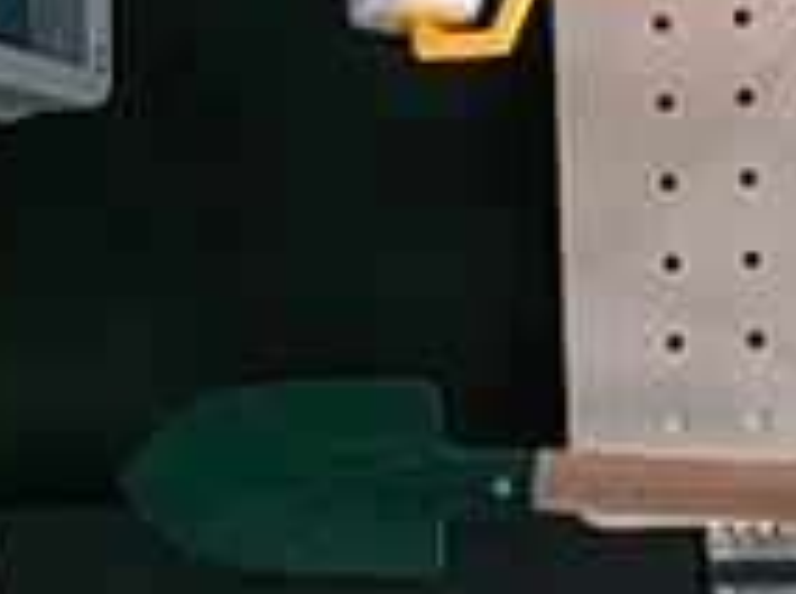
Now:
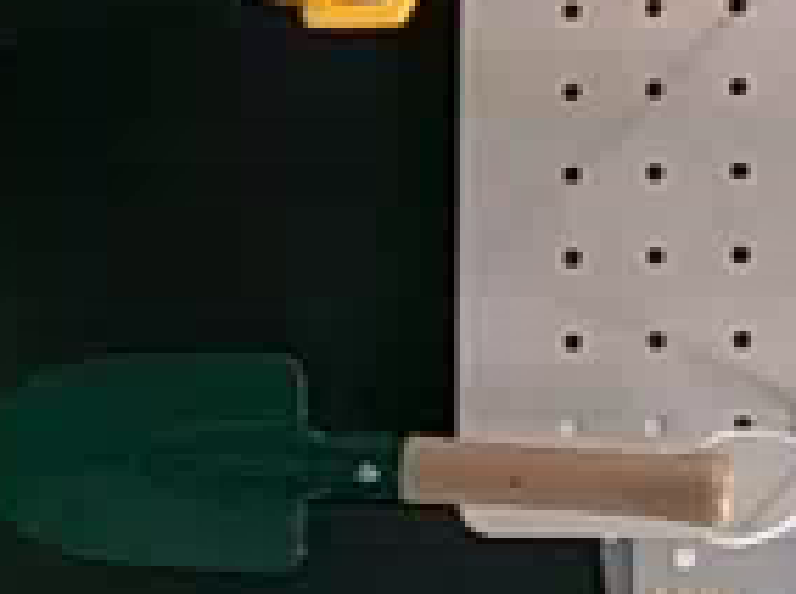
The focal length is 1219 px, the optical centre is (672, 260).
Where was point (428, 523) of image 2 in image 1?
[549, 520]
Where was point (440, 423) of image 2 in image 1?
[554, 425]
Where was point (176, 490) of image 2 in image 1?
[326, 506]
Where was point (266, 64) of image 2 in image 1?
[375, 87]
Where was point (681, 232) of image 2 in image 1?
[775, 235]
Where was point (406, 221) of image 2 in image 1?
[509, 229]
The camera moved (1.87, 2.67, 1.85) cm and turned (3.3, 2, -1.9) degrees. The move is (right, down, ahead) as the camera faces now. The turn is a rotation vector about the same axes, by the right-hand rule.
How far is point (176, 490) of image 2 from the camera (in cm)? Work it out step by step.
In image 1: (326, 506)
Lens distortion: small
With the camera's turn undone = (326, 506) rotated by (-3.3, -2, 1.9) degrees = (265, 570)
Shift in x = 265 - 176 = 89 px
Pixels from centre = 265 - 672 = -407 px
Depth = (focal length × move right - pixels from centre × move ahead) / shift = (1219 × 1.87 - (-407) × 1.85) / 89 = (2279.53 - (-752.95)) / 89 = 3032.48 / 89 = 34.1 cm
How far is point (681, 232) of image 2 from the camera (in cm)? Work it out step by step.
In image 1: (775, 235)
Lens distortion: small
With the camera's turn undone = (775, 235) rotated by (-3.3, -2, 1.9) degrees = (732, 308)
Shift in y = 308 - 232 = 76 px
Pixels from centre = 308 - 260 = 48 px
Depth = (focal length × move down - pixels from centre × move ahead) / shift = (1219 × 2.67 - 48 × 1.85) / 76 = (3254.73 - 88.8) / 76 = 3165.93 / 76 = 41.7 cm
